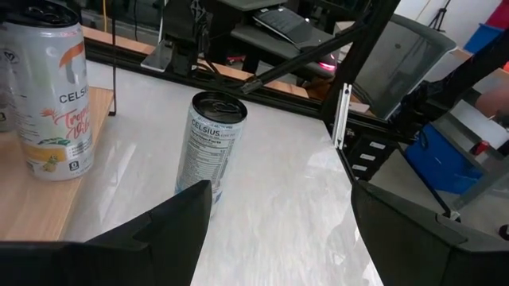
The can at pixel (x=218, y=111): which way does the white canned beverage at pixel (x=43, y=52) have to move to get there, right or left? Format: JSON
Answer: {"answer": "right"}
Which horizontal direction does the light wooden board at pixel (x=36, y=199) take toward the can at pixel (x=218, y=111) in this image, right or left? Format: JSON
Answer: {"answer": "right"}
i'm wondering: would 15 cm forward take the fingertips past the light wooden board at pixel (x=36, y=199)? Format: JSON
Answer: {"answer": true}
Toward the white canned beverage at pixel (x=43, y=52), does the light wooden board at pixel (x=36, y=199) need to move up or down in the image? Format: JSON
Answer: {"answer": "up"}
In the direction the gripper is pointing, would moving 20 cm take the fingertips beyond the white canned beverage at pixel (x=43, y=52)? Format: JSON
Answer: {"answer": true}
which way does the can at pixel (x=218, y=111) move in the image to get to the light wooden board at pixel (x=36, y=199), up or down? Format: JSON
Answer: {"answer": "down"}
